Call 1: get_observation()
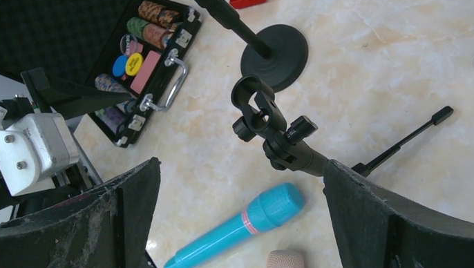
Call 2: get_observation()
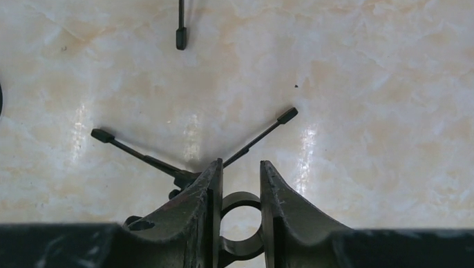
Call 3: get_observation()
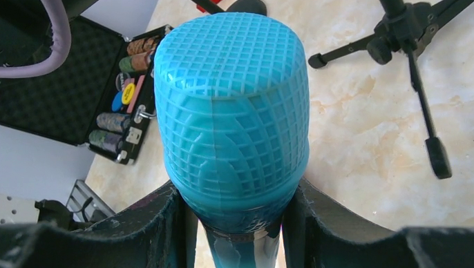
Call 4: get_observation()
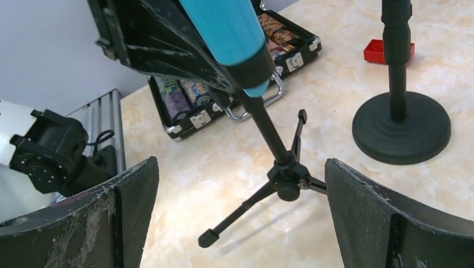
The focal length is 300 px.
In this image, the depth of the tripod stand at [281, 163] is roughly 29.1 cm.
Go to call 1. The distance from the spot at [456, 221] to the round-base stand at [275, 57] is 37.8 cm.
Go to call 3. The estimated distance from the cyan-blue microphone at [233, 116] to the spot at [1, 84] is 27.2 cm.
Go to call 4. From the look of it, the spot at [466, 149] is 31.4 cm from the camera.
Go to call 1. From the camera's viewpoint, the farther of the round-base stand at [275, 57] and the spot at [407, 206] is the round-base stand at [275, 57].
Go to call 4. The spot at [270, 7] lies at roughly 70.7 cm from the camera.
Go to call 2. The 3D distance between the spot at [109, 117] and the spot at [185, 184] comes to 10.9 cm.
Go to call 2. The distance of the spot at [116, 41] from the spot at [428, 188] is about 37.6 cm.
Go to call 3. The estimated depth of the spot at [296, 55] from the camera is 6.5 cm.
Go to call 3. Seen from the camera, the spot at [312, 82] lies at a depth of 34.4 cm.
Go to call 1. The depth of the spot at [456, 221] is 7.6 cm.
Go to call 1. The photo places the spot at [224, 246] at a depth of 38.9 cm.
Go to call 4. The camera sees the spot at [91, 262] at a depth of 8.8 cm.
